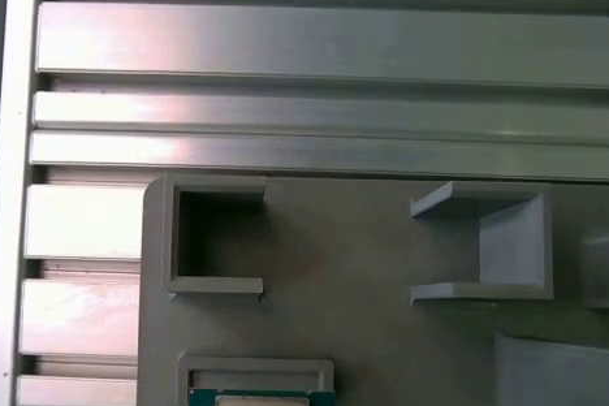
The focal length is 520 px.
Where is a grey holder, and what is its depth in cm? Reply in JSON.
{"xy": [513, 215], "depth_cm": 18.1}
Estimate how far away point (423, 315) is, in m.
0.203
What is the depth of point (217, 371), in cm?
19.5
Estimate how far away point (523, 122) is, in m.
0.215
